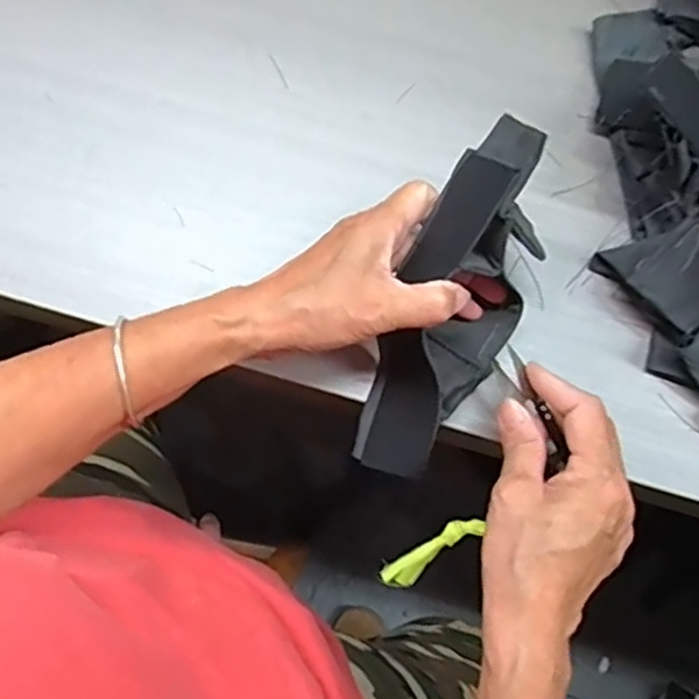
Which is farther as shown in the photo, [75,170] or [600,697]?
[600,697]

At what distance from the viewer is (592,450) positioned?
0.346 meters

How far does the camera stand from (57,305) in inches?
16.52

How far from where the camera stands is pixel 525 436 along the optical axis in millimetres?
371

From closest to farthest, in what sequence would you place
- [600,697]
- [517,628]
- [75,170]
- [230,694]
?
1. [230,694]
2. [517,628]
3. [75,170]
4. [600,697]

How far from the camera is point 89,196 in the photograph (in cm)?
43.1

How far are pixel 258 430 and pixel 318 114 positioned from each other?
746mm

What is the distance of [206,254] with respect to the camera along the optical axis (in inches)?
16.84

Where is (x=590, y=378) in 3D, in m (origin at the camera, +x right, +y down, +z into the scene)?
(0.139, 0.017, 0.428)

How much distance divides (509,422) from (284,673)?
0.547 feet

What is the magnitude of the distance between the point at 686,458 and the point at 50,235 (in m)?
0.394

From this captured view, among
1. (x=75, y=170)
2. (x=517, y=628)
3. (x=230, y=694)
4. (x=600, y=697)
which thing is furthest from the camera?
(x=600, y=697)

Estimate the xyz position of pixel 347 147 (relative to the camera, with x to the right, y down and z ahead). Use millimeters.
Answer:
(-2, -122, 444)

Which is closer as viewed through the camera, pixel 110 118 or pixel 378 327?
pixel 378 327

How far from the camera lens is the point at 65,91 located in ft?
1.444

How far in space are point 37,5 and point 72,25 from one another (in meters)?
0.025

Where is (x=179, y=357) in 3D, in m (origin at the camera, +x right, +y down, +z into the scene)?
(-0.081, 0.004, 0.341)

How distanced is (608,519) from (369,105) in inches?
10.84

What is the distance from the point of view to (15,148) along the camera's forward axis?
432 mm

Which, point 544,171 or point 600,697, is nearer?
point 544,171

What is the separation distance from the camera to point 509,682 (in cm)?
31.9

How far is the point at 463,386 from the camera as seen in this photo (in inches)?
15.90

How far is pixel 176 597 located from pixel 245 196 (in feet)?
0.770
